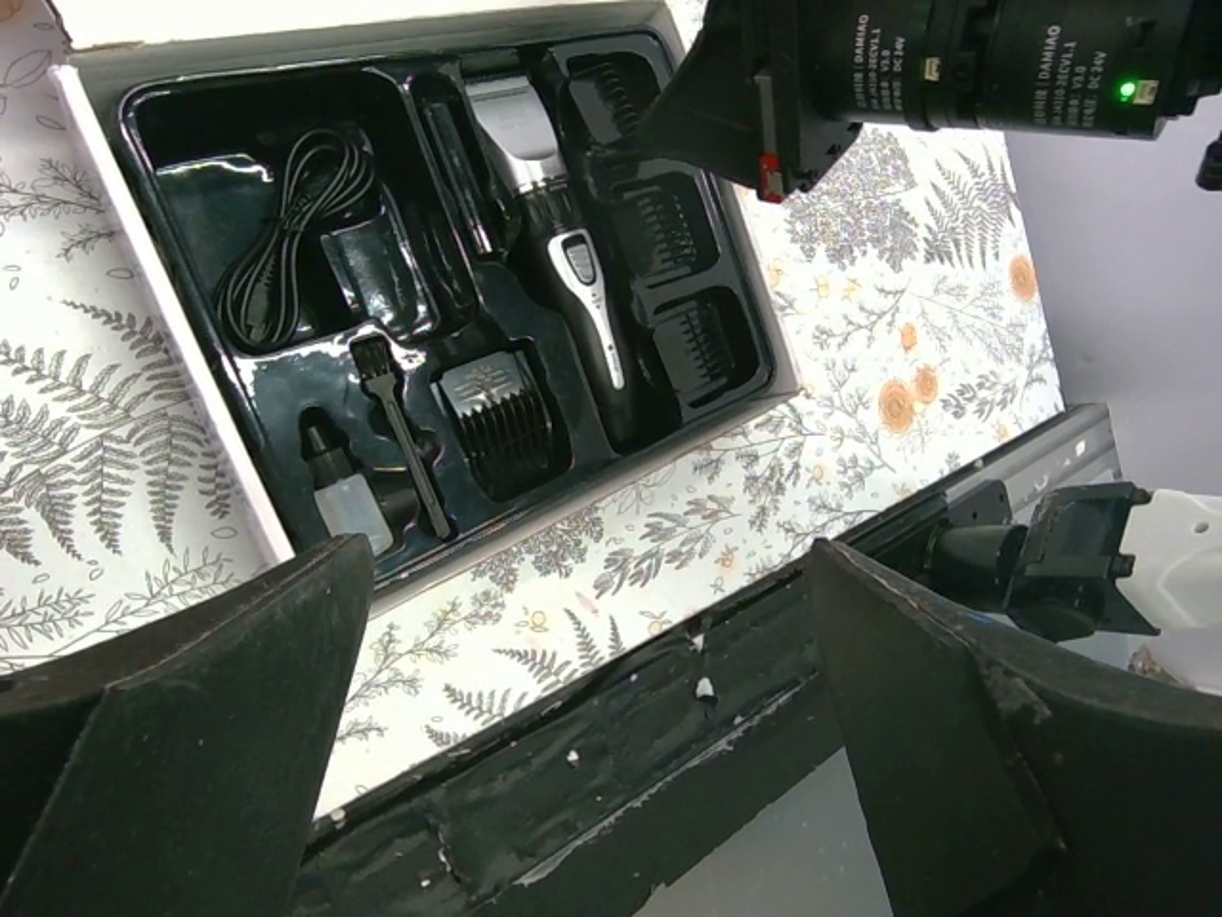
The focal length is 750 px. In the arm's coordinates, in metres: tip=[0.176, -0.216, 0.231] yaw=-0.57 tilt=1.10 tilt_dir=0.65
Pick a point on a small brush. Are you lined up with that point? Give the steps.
Small brush: pixel (371, 352)
Going straight down, the gripper lands at: (320, 553)
Gap right in the picture ≈ 0.003 m
Gap up in the picture ≈ 0.078 m
Picture right, in the arm's axes = (cos(yaw), sin(yaw)) = (cos(-0.57), sin(-0.57)) = (0.842, -0.540)
Picture up, in the arm's axes = (-sin(yaw), cos(yaw)) = (0.540, 0.842)
Move = gap right × picture right + gap up × picture up = 0.003 × (0.842, -0.540) + 0.078 × (0.540, 0.842) = (0.045, 0.064) m
Goal = tip + move = (0.176, -0.216) + (0.045, 0.064) = (0.221, -0.152) m
Distance to move = √(0.045² + 0.064²) = 0.078 m
Lined up (within 0.02 m)? 0.078 ≥ 0.02, so no
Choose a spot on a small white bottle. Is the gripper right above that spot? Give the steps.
Small white bottle: pixel (350, 511)
Going straight down, the gripper lands at: (320, 553)
Gap right in the picture ≈ -0.002 m
Gap up in the picture ≈ 0.016 m
Picture right, in the arm's axes = (cos(yaw), sin(yaw)) = (cos(-0.57), sin(-0.57)) = (0.842, -0.540)
Picture up, in the arm's axes = (-sin(yaw), cos(yaw)) = (0.540, 0.842)
Move = gap right × picture right + gap up × picture up = -0.002 × (0.842, -0.540) + 0.016 × (0.540, 0.842) = (0.007, 0.015) m
Goal = tip + move = (0.176, -0.216) + (0.007, 0.015) = (0.183, -0.201) m
Distance to move = √(0.007² + 0.015²) = 0.017 m
Lined up (within 0.02 m)? 0.017 < 0.02, so yes
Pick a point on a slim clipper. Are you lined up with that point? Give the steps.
Slim clipper: pixel (562, 276)
Going straight down, the gripper lands at: (320, 553)
Gap right in the picture ≈ 0.087 m
Gap up in the picture ≈ 0.126 m
Picture right, in the arm's axes = (cos(yaw), sin(yaw)) = (cos(-0.57), sin(-0.57)) = (0.842, -0.540)
Picture up, in the arm's axes = (-sin(yaw), cos(yaw)) = (0.540, 0.842)
Move = gap right × picture right + gap up × picture up = 0.087 × (0.842, -0.540) + 0.126 × (0.540, 0.842) = (0.141, 0.059) m
Goal = tip + move = (0.176, -0.216) + (0.141, 0.059) = (0.317, -0.157) m
Distance to move = √(0.141² + 0.059²) = 0.153 m
Lined up (within 0.02 m)? 0.153 ≥ 0.02, so no
